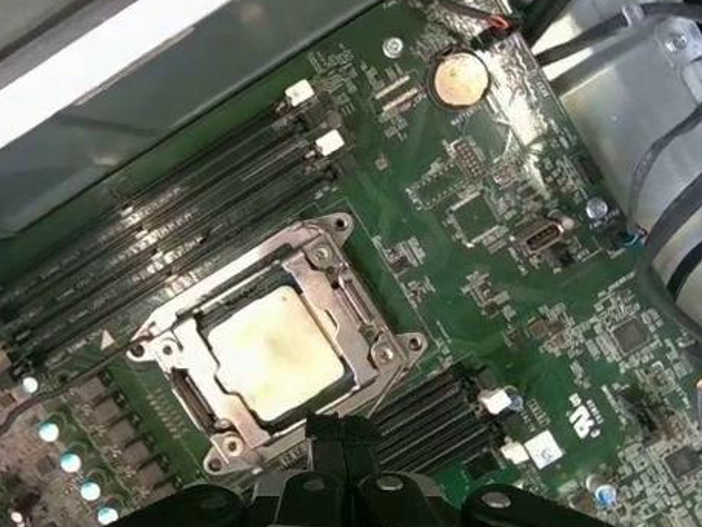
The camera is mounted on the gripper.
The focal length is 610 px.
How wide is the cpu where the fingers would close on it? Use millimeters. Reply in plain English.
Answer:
My estimate is 44 mm.
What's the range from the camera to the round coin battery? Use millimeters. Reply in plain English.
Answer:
229 mm, roughly.
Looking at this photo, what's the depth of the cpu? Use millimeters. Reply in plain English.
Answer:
Its depth is about 236 mm.
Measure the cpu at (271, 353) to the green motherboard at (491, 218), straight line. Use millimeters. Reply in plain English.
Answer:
roughly 101 mm
